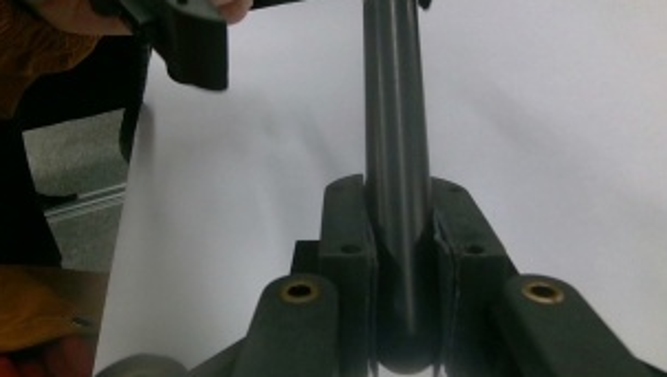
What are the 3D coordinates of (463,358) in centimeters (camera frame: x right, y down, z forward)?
(2.0, 2.6, 7.3)

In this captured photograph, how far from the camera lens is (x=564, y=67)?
1.077 feet

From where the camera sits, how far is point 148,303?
0.735 ft

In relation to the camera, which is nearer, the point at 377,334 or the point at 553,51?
the point at 377,334

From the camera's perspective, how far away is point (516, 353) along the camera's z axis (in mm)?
61

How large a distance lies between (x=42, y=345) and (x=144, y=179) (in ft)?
0.389

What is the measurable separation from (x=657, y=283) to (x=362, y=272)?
180 millimetres

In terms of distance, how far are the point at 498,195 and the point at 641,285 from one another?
76mm

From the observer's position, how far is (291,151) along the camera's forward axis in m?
0.298

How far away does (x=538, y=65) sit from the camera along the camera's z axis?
13.17 inches

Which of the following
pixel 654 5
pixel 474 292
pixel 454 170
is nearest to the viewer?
pixel 474 292

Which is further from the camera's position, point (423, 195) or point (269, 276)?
point (269, 276)

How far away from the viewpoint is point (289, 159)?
0.957 ft

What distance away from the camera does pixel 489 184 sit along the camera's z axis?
252 millimetres

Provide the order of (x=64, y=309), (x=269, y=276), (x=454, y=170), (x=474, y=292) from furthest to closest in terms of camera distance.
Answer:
(x=64, y=309) > (x=454, y=170) > (x=269, y=276) > (x=474, y=292)

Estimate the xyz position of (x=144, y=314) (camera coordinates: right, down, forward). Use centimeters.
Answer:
(-8.6, 5.7, 22.0)

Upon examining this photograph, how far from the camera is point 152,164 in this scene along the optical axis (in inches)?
12.09

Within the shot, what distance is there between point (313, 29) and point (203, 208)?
0.229 meters

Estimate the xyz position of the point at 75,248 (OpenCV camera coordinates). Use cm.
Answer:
(-63.6, 14.7, 120.0)

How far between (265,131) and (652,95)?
0.810ft

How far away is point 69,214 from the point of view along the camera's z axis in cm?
129.4

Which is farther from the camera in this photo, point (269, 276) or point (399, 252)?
point (269, 276)

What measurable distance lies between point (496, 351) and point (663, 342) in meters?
0.151
